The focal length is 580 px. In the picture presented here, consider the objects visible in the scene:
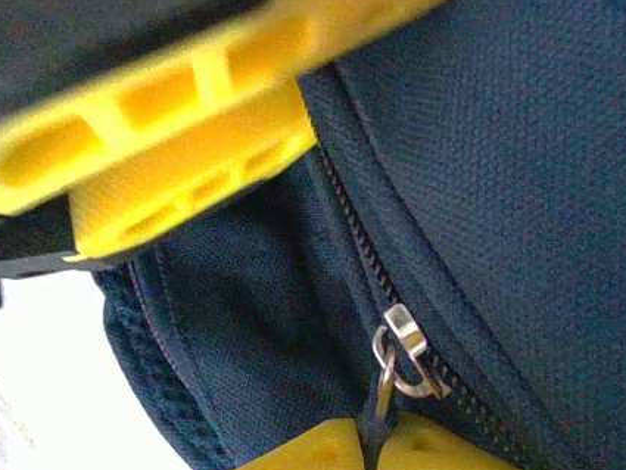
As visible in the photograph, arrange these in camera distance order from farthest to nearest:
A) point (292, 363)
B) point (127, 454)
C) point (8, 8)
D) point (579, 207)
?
point (127, 454) > point (292, 363) > point (579, 207) > point (8, 8)

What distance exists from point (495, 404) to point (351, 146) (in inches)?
1.69

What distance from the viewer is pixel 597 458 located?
0.239ft

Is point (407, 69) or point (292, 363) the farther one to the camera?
point (292, 363)

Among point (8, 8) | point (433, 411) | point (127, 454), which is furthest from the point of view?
point (127, 454)

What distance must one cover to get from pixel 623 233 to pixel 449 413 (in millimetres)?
40

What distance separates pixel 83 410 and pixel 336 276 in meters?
0.16

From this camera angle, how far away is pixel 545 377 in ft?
0.25

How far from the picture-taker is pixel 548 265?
0.07m

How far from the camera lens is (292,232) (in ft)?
0.42

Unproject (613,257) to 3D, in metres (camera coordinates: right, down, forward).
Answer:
(0.037, 0.003, 0.067)

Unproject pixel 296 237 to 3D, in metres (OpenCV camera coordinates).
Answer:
(-0.003, 0.001, 0.128)

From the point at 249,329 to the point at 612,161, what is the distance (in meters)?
0.08

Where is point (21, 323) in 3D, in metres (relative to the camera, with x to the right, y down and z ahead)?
(-0.127, 0.039, 0.262)

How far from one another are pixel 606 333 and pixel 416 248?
0.03 meters

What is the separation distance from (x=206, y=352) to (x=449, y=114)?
0.07 meters

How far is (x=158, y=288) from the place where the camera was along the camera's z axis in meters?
0.12

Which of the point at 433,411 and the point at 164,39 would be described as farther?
the point at 433,411

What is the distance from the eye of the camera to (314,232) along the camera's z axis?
126mm

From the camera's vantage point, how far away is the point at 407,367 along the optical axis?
0.09m

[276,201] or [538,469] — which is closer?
[538,469]

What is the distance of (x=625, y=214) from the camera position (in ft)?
0.21

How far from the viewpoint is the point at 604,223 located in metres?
0.07
